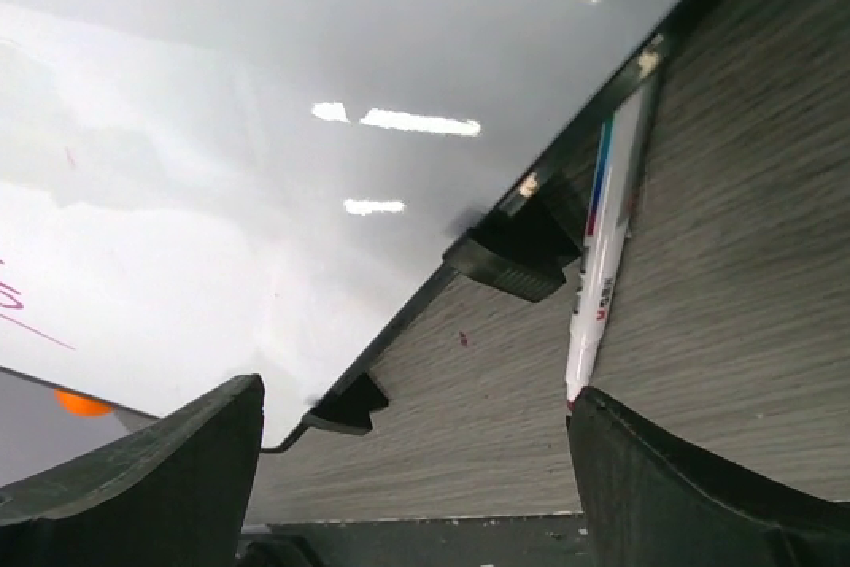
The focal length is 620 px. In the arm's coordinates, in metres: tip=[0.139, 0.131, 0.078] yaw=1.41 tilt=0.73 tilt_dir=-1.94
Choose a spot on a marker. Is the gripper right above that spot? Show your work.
Marker: pixel (625, 132)
Spot straight below the gripper: (560, 272)
Gap right in the picture ≈ 0.012 m
Gap up in the picture ≈ 0.051 m
Picture right, in the arm's axes = (cos(yaw), sin(yaw)) = (cos(1.41), sin(1.41)) = (0.160, 0.987)
Picture up, in the arm's axes = (-sin(yaw), cos(yaw)) = (-0.987, 0.160)
Move = gap right * picture right + gap up * picture up = 0.012 * (0.160, 0.987) + 0.051 * (-0.987, 0.160) = (-0.048, 0.020) m
Goal = tip + move = (0.139, 0.131) + (-0.048, 0.020) = (0.091, 0.151) m
Length of the move = sqrt((-0.048)^2 + 0.020^2) = 0.052 m
Lined up (within 0.02 m)? 0.052 >= 0.02, so no
